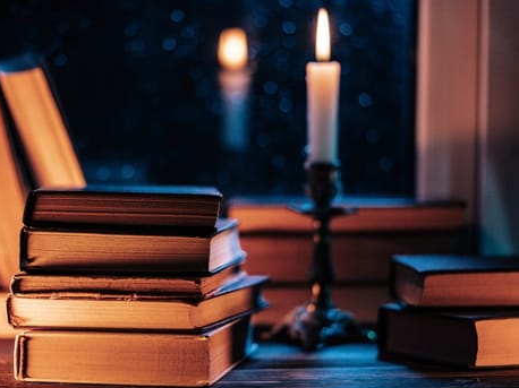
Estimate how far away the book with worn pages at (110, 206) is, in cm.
148.5
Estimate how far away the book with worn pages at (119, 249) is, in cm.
148.1
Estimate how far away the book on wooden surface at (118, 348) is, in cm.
146.7
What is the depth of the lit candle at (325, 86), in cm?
159.6
